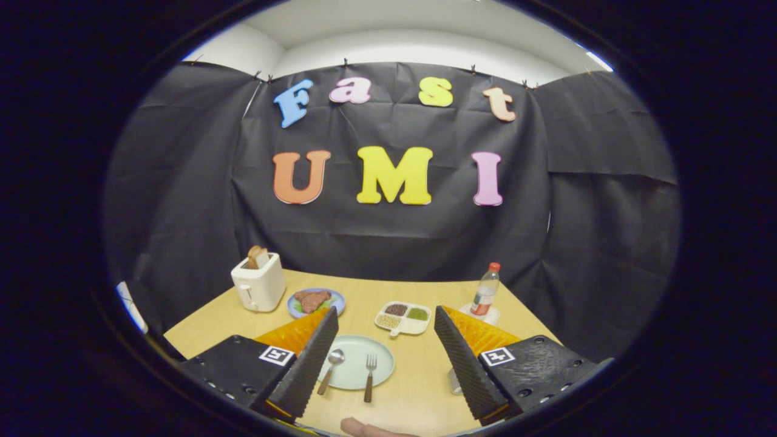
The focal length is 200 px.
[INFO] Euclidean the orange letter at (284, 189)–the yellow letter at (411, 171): 63 cm
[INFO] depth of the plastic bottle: 49 cm
